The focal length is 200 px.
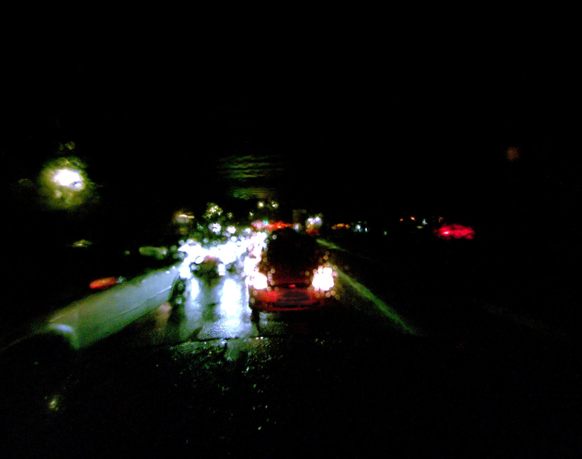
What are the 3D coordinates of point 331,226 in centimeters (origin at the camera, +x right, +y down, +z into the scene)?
(1440, -176, 7411)

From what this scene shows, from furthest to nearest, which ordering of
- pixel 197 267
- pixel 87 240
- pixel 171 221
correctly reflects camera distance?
pixel 171 221 > pixel 87 240 > pixel 197 267

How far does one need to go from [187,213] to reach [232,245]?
1786cm

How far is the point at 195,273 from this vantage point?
7.93 meters

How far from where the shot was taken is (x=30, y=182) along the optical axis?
937cm

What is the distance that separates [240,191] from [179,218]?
8.41 metres

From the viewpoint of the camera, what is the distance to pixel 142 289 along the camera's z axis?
3.28 metres

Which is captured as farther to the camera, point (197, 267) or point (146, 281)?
point (197, 267)

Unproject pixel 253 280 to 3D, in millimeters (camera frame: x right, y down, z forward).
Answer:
(-710, 887, 3726)

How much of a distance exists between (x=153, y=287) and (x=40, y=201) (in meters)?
11.7

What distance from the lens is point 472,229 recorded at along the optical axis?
3178 millimetres

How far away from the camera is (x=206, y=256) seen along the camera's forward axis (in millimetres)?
8126

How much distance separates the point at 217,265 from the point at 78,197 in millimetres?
10258

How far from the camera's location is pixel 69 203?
11.1 metres

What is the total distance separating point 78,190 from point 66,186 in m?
0.62

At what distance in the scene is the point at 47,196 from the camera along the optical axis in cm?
1003

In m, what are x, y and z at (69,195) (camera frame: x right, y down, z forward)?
(-12.07, -1.95, 11.06)

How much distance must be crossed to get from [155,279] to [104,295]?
122cm

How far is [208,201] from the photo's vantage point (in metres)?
23.7

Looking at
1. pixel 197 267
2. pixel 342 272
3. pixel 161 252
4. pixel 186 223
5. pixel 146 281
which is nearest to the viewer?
pixel 146 281

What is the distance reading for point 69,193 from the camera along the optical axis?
36.3 ft

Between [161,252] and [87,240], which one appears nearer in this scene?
[161,252]
